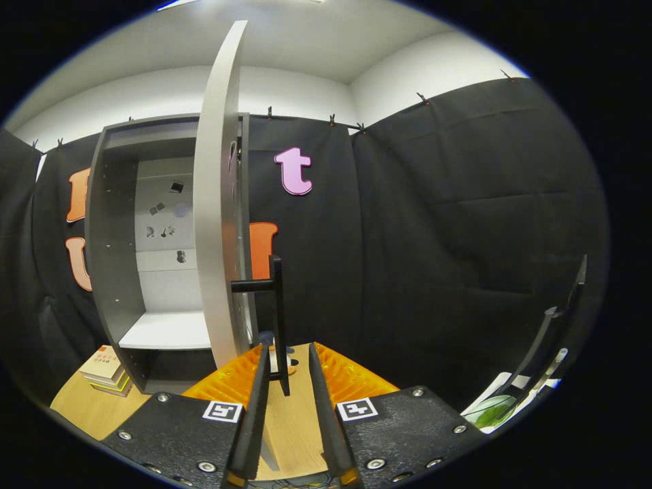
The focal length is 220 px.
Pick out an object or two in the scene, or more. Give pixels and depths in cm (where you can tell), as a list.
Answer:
- black bar handle [279, 324]
- thin dark stand [561, 327]
- grey open-fronted shoe cabinet [120, 238]: 41.2 cm
- tall grey shoe cabinet door [219, 203]

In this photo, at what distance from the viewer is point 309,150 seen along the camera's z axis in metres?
1.084

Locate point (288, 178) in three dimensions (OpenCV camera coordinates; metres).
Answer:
(-0.173, -0.373, 1.045)

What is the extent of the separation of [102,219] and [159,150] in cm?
28.1

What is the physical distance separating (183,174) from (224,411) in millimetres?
784

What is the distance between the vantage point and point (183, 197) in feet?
1.998

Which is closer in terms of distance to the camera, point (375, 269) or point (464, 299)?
point (464, 299)

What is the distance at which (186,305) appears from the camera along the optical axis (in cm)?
59.9

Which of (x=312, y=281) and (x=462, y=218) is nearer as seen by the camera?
(x=462, y=218)

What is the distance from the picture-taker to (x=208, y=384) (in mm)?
75

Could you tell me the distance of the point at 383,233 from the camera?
42.71 inches

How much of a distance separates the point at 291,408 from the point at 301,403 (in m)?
0.042

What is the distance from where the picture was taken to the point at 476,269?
2.211 feet

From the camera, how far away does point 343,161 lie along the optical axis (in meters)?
1.152

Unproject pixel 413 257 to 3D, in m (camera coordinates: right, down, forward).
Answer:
(0.389, 0.062, 0.934)

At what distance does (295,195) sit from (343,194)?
258 mm

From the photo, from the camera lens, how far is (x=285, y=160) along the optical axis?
3.396 feet

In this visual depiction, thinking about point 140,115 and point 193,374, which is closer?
point 193,374
